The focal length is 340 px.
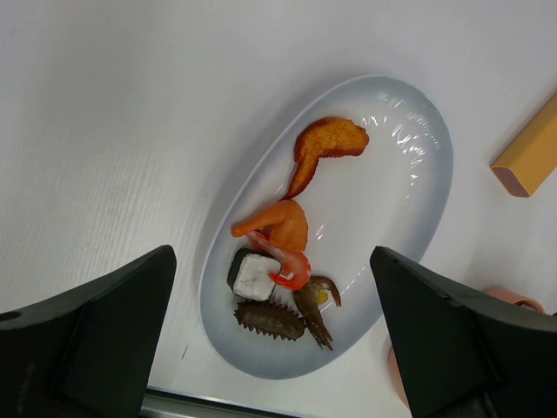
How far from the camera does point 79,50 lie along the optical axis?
0.908ft

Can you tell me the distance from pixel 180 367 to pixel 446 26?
443mm

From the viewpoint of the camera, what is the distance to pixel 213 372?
1.126 feet

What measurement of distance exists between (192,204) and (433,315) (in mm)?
255

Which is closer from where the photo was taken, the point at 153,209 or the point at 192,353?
the point at 153,209

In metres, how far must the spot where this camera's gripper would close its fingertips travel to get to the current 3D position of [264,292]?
0.173

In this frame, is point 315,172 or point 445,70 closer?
point 315,172

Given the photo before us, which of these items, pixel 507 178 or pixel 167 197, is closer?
pixel 167 197

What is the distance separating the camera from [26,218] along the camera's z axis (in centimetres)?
28.4

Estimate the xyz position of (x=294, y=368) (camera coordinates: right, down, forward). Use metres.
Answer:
(0.015, 0.154, 0.332)

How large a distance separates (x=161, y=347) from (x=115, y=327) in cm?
26.3

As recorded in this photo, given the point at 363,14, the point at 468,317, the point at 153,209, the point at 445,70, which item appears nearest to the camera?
the point at 468,317

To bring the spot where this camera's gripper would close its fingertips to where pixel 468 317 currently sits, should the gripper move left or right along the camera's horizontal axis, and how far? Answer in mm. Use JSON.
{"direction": "right", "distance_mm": 45}

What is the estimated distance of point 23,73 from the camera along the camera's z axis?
10.64 inches

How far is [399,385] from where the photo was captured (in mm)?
381

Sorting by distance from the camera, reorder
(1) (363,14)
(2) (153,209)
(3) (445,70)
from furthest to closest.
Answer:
(3) (445,70)
(1) (363,14)
(2) (153,209)

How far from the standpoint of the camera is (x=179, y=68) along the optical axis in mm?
296

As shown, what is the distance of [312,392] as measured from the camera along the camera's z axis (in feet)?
1.222

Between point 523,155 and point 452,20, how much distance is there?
0.165 metres

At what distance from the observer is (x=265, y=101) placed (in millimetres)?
317

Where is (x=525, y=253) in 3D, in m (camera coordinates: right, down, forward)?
(0.305, 0.052, 0.417)

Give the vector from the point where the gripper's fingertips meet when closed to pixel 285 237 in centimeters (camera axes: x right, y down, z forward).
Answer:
(0.7, 0.4, 16.5)

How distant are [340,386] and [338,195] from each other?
216 mm

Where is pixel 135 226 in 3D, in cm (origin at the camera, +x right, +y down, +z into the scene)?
(-13.1, 1.3, 30.5)

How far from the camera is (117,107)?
0.289m

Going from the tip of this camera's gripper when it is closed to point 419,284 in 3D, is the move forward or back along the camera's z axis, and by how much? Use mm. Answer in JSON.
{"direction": "back", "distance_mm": 47}

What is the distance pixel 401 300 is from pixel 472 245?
335mm
